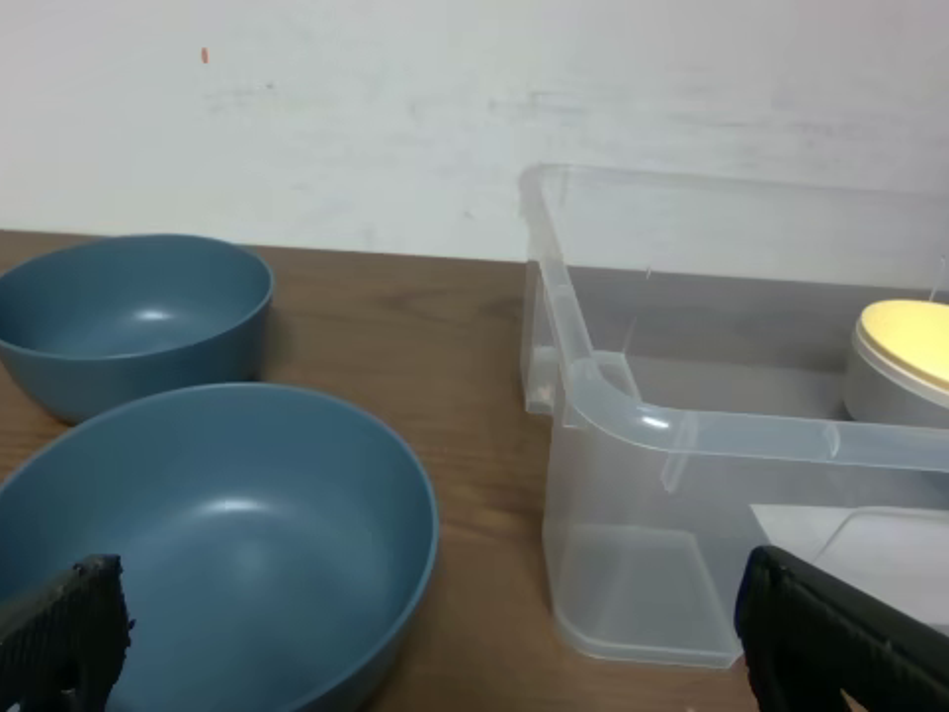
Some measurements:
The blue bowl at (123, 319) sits 46.1 centimetres from the camera.
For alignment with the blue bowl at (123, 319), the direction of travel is left.
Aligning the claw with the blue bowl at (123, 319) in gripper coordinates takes 21.4 centimetres to the left and 10.6 centimetres down.
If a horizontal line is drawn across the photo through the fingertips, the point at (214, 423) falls above it.
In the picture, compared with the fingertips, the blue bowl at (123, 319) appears higher.
